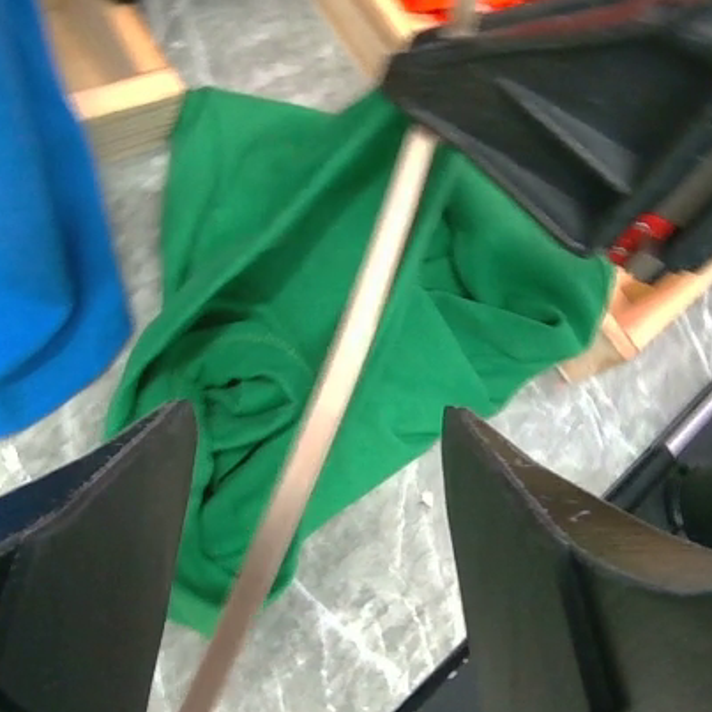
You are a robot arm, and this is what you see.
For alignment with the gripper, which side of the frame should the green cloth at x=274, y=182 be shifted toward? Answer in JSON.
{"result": "right"}
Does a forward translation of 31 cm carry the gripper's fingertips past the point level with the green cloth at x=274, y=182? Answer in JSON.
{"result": true}
